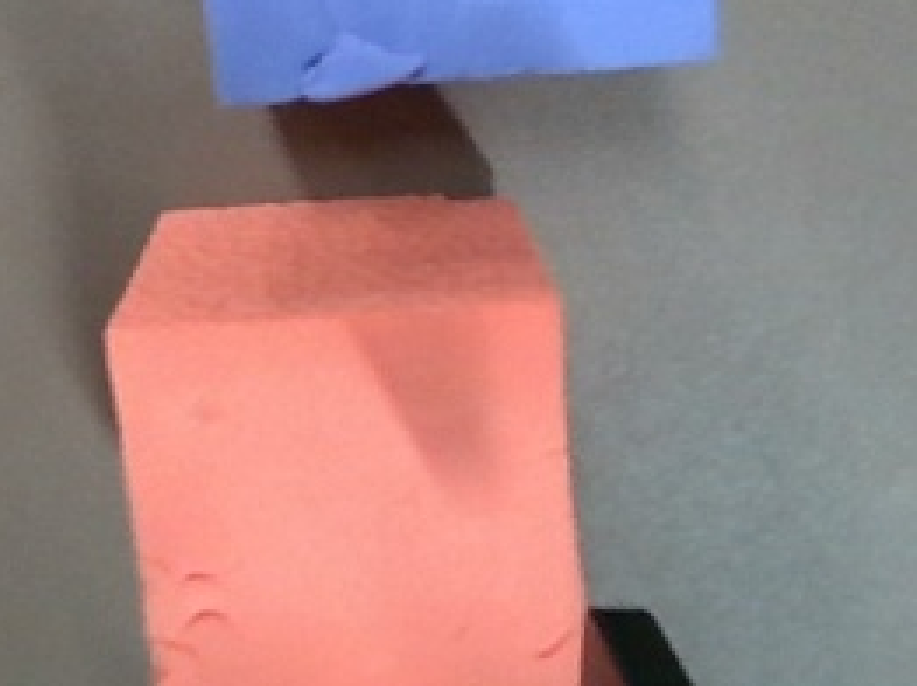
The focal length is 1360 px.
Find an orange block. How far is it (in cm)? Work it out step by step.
Position in the image: (334, 369)
Endpoints: (132, 484), (565, 456)
Size in the image = sqrt((565 - 132)^2 + (484 - 456)^2) = 434 px
Real size: about 5.8 cm
Depth = focal length * real size / size in the image = 1360 * 5.8 / 434 = 18.2 cm
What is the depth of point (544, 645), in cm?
18.5
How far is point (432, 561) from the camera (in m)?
0.183
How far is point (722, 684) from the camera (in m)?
0.249
